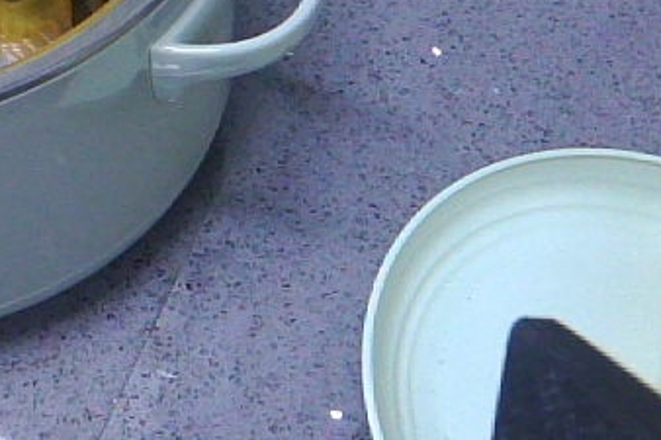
Estimate depth: the cream plate. Reply in plain English.
Roughly 37.3 centimetres.
Is the cream plate on the gripper's right or left side? Reply in plain English.
Right, I think.
